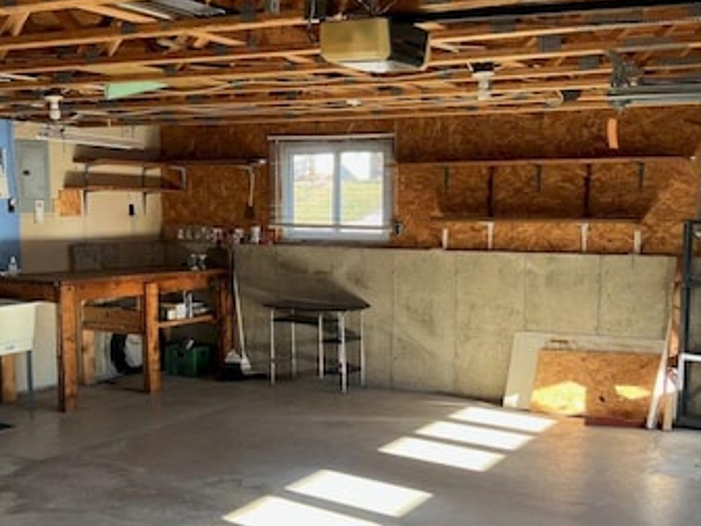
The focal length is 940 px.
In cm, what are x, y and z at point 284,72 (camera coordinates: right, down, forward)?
(-37, -106, 533)

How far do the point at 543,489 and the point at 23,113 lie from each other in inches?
190

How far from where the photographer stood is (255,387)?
8229 mm

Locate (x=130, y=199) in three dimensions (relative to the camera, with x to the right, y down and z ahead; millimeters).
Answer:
(-2130, -607, 9146)

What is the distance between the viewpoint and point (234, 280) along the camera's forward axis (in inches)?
350

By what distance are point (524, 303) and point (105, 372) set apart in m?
3.86

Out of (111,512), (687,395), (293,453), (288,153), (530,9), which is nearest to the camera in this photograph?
(530,9)

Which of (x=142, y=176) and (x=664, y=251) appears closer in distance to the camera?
(x=664, y=251)

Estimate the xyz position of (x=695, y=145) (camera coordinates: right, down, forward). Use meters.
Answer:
(2.59, -0.88, 7.16)

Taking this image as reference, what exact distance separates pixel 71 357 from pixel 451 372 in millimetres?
3145

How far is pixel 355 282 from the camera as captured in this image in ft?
27.7

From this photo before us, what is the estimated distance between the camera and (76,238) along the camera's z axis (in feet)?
28.0

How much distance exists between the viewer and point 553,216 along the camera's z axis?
7.72 m

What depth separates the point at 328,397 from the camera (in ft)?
25.7

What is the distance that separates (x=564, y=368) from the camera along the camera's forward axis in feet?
24.3

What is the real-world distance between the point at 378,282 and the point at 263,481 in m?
3.22

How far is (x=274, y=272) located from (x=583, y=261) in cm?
286

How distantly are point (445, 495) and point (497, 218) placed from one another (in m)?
3.20

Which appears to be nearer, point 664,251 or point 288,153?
point 664,251

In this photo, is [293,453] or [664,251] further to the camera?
[664,251]

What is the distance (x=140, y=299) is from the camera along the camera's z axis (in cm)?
781

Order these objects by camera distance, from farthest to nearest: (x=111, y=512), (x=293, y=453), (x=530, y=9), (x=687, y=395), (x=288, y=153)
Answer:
(x=288, y=153), (x=687, y=395), (x=293, y=453), (x=111, y=512), (x=530, y=9)

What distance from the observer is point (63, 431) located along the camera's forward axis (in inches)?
260
